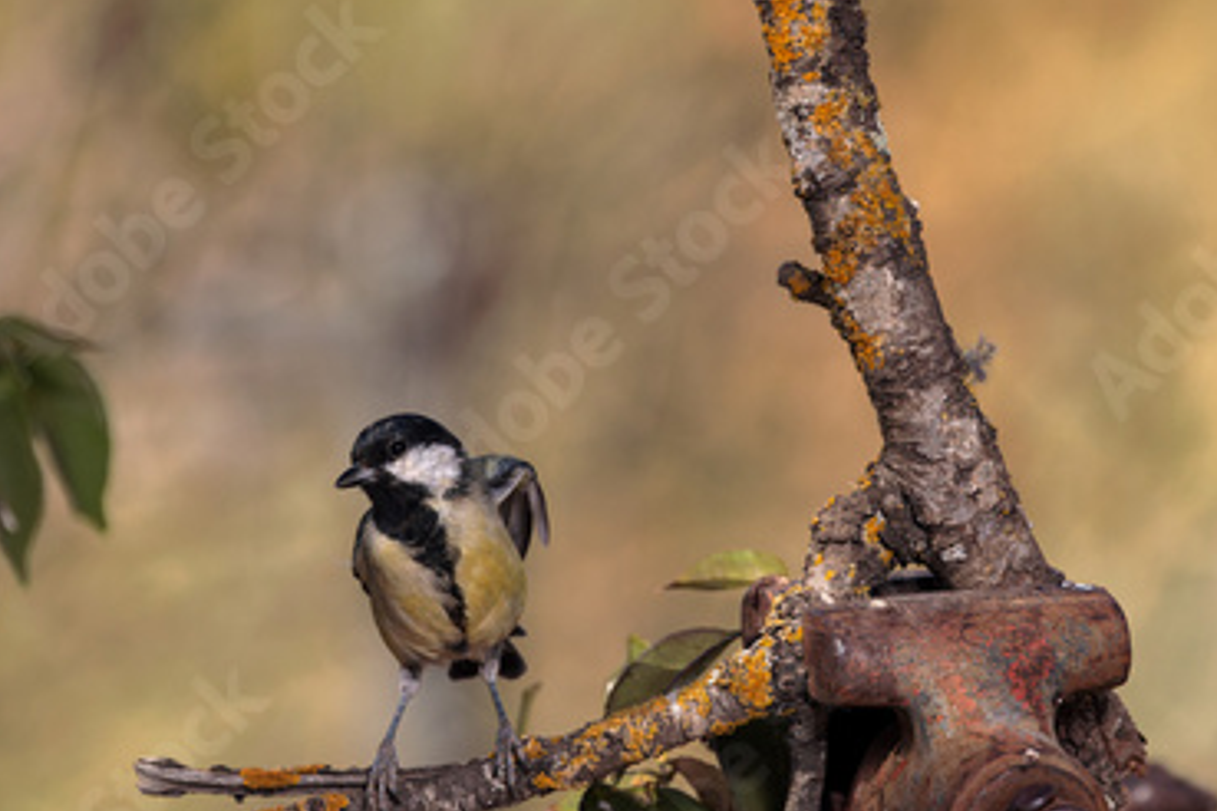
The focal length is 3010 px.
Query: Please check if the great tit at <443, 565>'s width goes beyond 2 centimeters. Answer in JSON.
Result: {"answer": true}
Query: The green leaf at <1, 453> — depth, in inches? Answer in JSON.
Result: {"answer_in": 34}
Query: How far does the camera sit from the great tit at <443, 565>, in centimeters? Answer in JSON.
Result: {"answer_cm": 87}
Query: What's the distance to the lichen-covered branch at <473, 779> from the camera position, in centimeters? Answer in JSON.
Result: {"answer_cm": 83}
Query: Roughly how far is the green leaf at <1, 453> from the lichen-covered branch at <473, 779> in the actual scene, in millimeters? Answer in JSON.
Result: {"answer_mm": 164}
